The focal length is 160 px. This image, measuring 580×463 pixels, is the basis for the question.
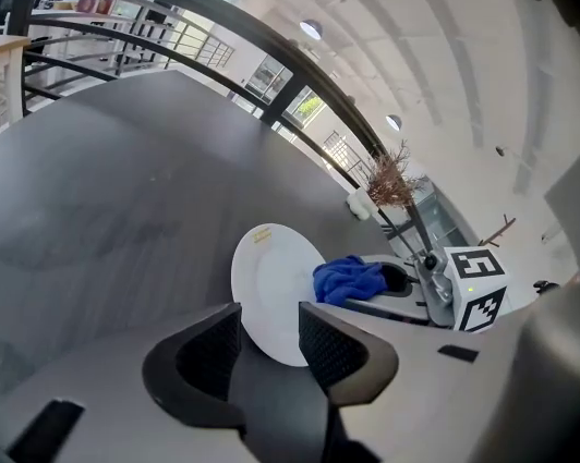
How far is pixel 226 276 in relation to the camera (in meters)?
0.15

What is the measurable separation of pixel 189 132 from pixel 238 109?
0.900 ft

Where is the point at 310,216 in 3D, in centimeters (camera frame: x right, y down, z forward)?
(4.0, -3.0, 32.7)

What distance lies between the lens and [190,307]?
0.368 feet

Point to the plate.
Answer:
[272, 280]

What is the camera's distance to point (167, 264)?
0.12 metres

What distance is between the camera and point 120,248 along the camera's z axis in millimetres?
90

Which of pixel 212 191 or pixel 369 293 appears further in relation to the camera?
pixel 212 191

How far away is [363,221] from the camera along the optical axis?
0.63 meters

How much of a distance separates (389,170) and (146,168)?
0.61 metres

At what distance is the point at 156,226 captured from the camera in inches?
4.75

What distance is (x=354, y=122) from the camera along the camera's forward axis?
0.57 meters

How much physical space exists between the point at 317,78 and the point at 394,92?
18.011ft

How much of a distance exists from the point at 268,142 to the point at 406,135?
5.66m

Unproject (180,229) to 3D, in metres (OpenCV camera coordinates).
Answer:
(-0.104, -0.001, 0.136)

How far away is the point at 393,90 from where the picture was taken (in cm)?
348.8

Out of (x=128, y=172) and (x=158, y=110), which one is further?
(x=158, y=110)

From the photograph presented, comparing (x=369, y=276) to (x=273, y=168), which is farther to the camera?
(x=273, y=168)
